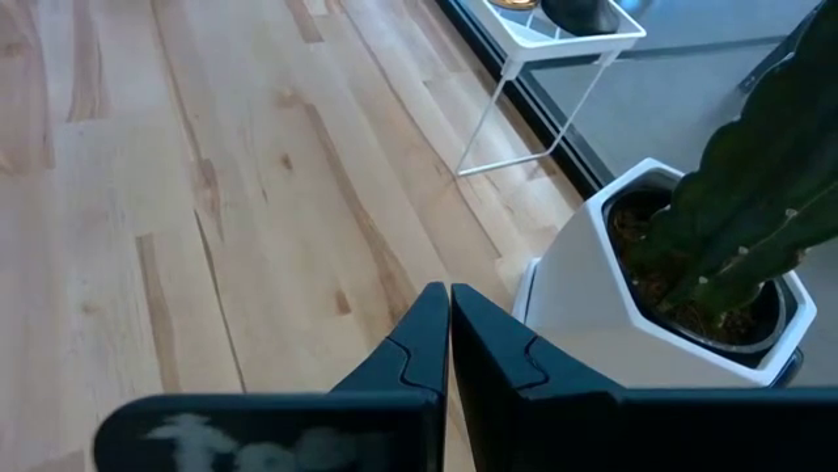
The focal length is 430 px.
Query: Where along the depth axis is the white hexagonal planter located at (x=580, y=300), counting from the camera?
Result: 0.254 metres.
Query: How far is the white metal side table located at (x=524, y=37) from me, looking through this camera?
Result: 0.305 metres.
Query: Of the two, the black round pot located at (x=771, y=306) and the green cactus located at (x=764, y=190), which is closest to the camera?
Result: The green cactus.
